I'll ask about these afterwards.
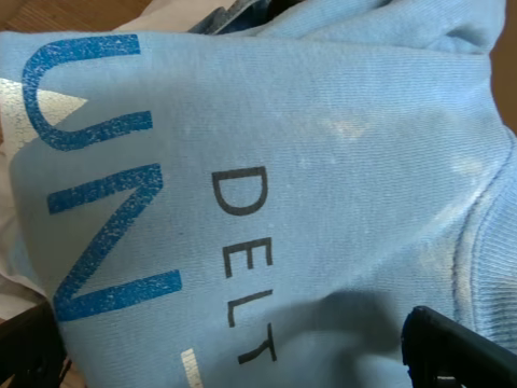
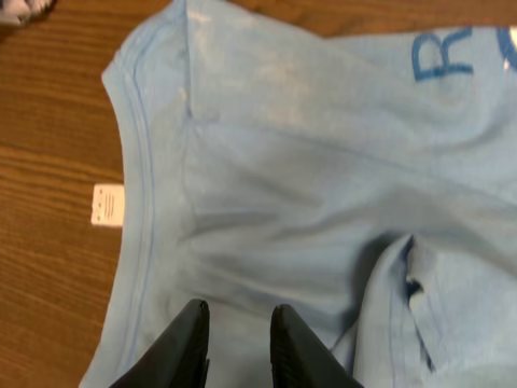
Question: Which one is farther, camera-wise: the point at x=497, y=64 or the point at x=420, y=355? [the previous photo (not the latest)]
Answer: point at x=497, y=64

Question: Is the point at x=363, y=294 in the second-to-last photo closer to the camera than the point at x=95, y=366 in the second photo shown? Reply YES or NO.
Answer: YES

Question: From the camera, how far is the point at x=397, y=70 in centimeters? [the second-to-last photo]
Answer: 10.6

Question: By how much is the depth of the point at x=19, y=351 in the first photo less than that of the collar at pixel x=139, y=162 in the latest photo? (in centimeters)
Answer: 14.5

